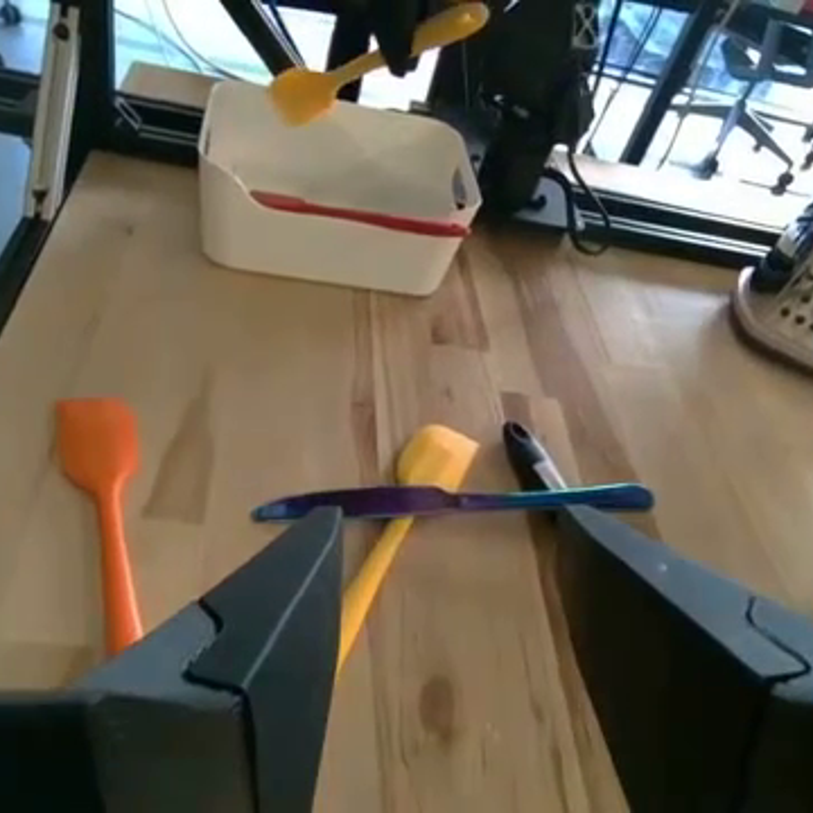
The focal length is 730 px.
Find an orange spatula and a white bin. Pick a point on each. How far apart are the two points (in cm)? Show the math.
Orange spatula: at (93, 418), depth ≈ 39.4 cm
White bin: at (373, 161), depth ≈ 59.1 cm
Offset across the image ≈ 25.3 cm
Depth offset = 59.1 − 39.4 = 19.7 cm
Total distance = √(offset across the image² + depth offset²) = √(25.3² + 19.7²) = 32.1 cm
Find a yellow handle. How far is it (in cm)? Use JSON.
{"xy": [439, 32], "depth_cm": 44.3}
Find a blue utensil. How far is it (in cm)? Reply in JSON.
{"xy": [389, 500], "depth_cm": 39.8}
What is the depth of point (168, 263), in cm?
51.5
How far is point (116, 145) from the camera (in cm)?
59.1
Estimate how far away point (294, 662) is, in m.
0.071
